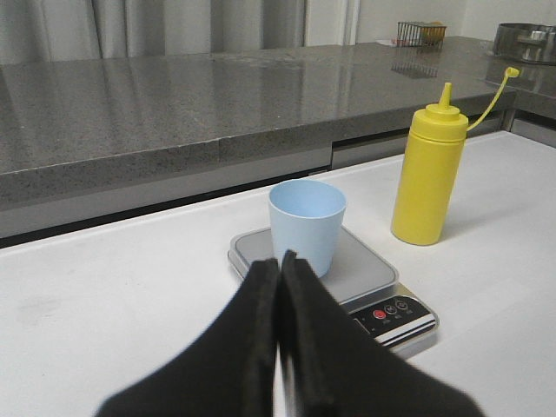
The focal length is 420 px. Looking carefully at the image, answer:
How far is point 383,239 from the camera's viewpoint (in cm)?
56.4

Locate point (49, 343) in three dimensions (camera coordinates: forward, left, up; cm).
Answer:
(39.4, 21.0, -14.1)

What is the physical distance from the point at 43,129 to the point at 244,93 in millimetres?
359

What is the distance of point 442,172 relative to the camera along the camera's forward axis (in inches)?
20.26

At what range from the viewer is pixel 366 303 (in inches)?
16.51

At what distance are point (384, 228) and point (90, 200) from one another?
39.3 cm

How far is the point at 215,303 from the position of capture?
1.469ft

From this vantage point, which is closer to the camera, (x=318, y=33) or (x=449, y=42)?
(x=318, y=33)

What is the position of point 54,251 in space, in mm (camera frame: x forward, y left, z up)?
(517, 270, -75)

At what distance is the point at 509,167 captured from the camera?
0.789m

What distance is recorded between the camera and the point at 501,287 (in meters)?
0.487

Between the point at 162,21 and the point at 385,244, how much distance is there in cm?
93.1

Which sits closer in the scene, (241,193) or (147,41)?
(241,193)

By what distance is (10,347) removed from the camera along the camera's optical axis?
1.272 ft

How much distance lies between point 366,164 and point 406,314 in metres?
0.404

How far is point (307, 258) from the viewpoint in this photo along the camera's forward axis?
0.404 m

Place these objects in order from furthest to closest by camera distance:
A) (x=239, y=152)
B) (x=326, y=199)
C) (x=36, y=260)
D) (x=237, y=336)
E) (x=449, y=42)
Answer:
(x=449, y=42) → (x=239, y=152) → (x=36, y=260) → (x=326, y=199) → (x=237, y=336)

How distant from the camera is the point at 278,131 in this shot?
64.7 cm

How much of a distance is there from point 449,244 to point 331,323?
52.2 centimetres

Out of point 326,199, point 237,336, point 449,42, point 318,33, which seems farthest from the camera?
point 449,42

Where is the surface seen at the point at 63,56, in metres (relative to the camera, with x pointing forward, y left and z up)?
(1.037, 0.519, 0.319)

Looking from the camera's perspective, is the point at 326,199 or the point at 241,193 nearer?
the point at 326,199

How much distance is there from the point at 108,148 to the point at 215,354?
530 mm
